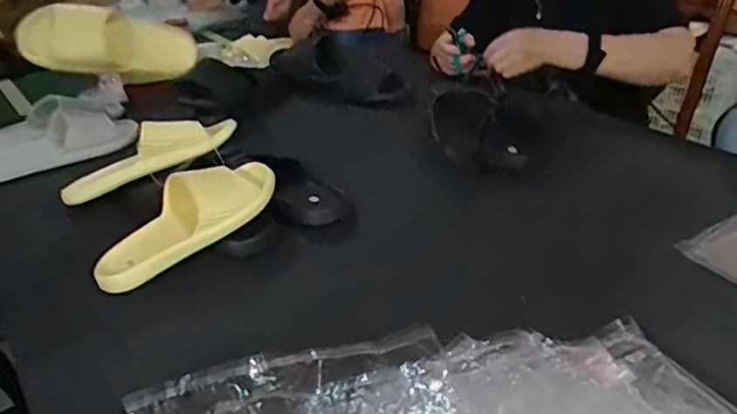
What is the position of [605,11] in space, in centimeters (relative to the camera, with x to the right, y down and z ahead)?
(52.7, -43.4, 130.4)

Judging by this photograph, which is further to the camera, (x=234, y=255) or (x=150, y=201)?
(x=150, y=201)

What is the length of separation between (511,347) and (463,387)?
0.064m

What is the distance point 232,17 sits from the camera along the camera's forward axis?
7.231 feet

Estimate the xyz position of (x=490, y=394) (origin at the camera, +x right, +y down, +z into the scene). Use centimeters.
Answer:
(10.2, 15.8, 49.3)

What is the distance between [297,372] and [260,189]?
304mm

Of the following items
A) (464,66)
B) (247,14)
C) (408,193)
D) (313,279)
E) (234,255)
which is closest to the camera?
(234,255)

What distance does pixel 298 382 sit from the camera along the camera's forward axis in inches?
20.30

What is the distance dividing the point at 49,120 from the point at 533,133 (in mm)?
846

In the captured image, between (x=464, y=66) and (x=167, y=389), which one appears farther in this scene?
(x=464, y=66)

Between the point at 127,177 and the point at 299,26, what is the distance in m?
1.035

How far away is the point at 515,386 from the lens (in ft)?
1.635

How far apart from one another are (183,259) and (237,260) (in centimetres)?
7.1

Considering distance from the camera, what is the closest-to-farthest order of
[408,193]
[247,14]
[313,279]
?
1. [313,279]
2. [408,193]
3. [247,14]

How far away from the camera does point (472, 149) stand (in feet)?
3.211

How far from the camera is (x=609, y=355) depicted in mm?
525

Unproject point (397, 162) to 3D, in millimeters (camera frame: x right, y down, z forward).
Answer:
(50, -75, 999)

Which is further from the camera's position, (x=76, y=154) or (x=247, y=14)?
(x=247, y=14)

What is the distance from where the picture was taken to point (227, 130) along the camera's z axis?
0.886 metres

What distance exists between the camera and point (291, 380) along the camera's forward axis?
0.514 m

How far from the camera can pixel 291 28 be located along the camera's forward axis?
1.759 meters

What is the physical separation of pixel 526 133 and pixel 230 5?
1.528 m

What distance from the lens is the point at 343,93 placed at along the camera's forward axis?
142.4cm
